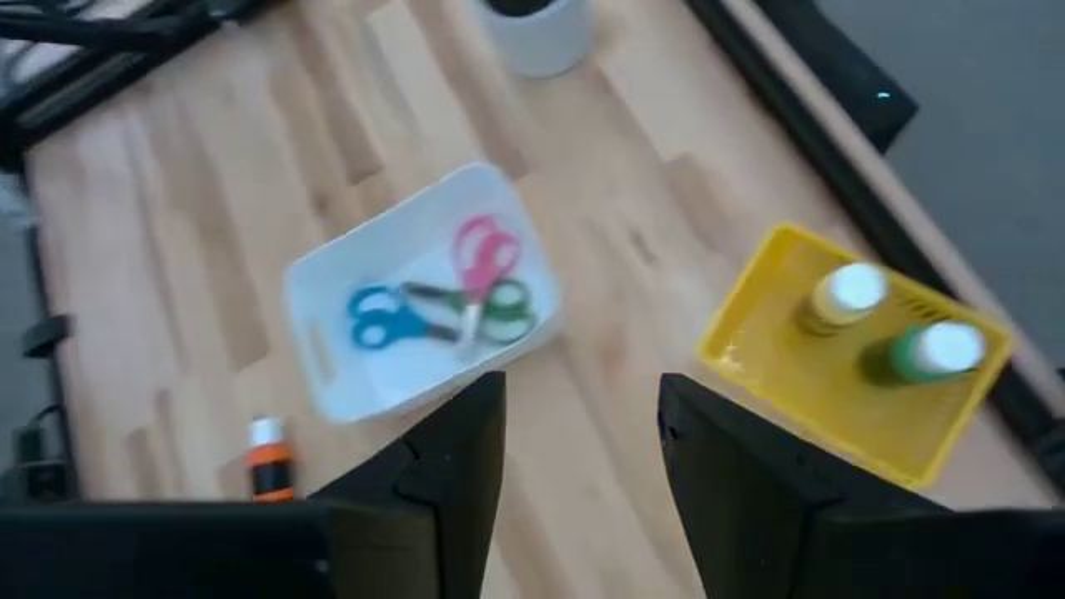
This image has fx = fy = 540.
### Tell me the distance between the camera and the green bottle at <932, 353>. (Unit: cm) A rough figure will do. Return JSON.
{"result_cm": 29}

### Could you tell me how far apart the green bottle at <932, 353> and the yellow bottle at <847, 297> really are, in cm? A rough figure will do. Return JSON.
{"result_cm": 5}

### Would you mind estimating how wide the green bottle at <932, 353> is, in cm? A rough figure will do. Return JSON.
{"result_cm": 3}

